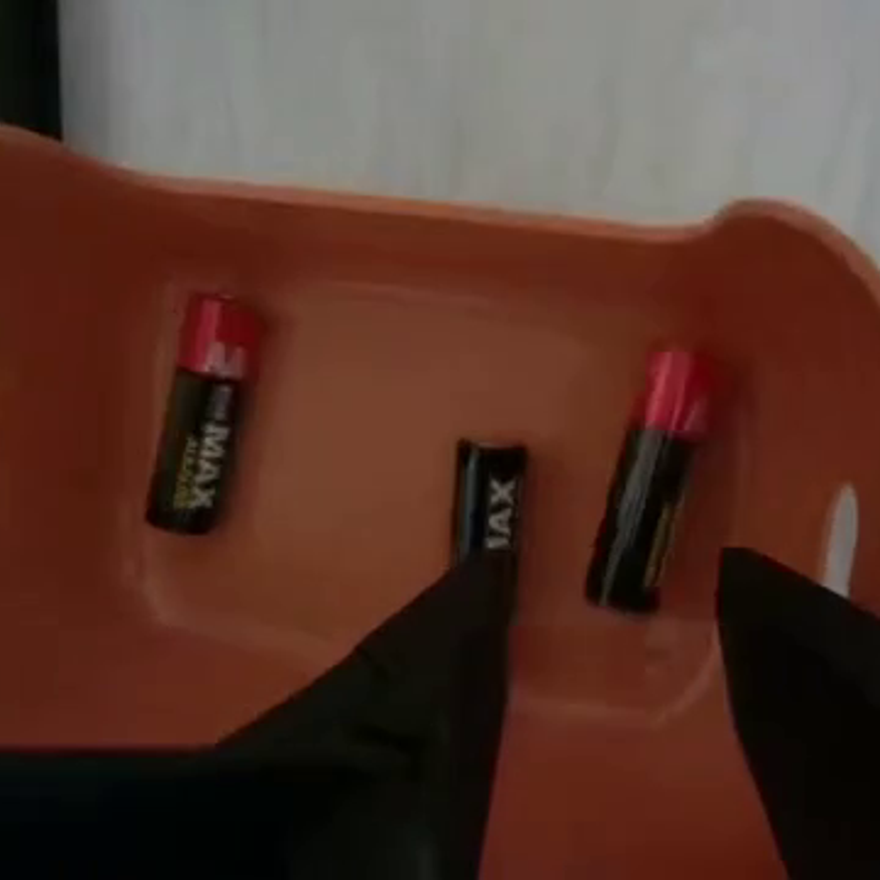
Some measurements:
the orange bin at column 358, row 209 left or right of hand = left
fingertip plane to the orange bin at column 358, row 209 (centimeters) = 3.7
